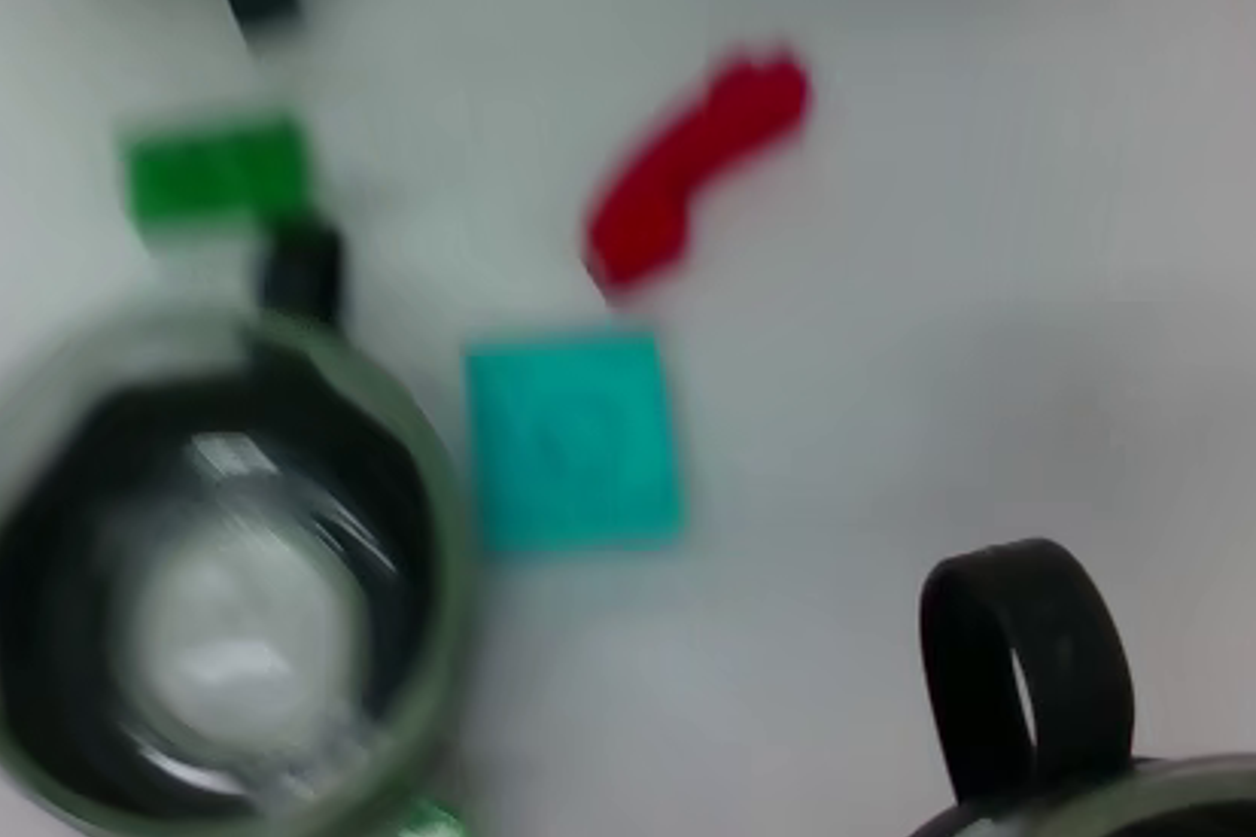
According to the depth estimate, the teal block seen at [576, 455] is 29.5cm from the camera.
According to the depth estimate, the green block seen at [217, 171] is 31.6cm from the camera.
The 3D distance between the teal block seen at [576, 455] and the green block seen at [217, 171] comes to 7.8cm.
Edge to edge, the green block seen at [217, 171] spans 1.7cm.
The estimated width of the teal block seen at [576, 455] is 3.2cm.
